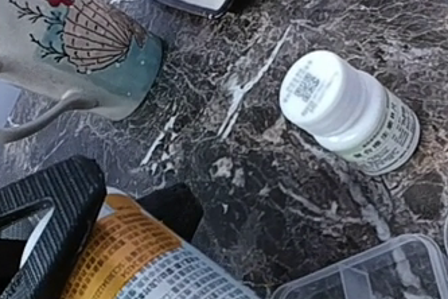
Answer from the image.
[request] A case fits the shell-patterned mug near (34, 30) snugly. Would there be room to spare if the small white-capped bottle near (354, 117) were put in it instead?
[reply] yes
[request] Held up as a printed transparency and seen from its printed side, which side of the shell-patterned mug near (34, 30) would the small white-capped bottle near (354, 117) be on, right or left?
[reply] right
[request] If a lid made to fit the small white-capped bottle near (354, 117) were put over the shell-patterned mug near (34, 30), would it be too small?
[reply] yes
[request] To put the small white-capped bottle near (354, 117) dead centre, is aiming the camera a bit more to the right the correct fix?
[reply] yes
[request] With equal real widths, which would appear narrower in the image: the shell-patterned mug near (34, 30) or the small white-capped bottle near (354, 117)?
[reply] the shell-patterned mug
